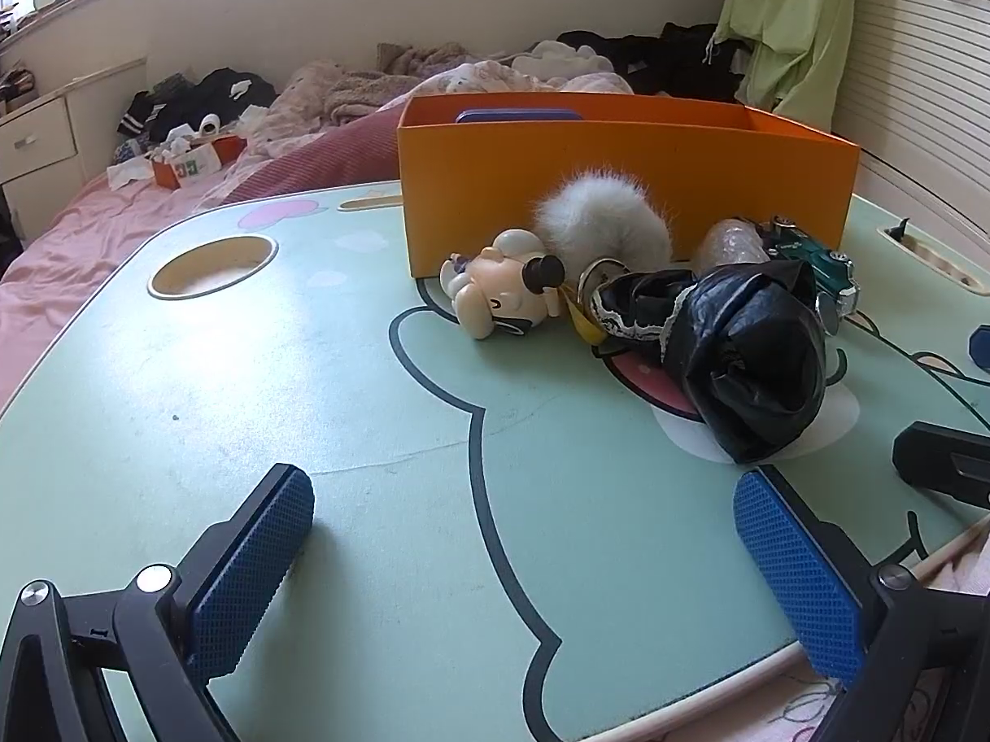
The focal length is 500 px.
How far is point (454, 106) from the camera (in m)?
0.29
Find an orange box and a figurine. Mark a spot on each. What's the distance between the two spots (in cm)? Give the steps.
Orange box: pixel (711, 162), depth ~ 20.7 cm
Figurine: pixel (508, 286), depth ~ 16.4 cm
Gap in the image plane ~ 11.0 cm
Depth gap = 20.7 - 16.4 = 4.3 cm
Straight-line distance = sqrt(gap in the image plane**2 + depth gap**2) = sqrt(11.0**2 + 4.3**2) = 11.8 cm
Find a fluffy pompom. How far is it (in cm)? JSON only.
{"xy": [598, 216], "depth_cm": 16.5}
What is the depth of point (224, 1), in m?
1.02
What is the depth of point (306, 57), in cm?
116.0
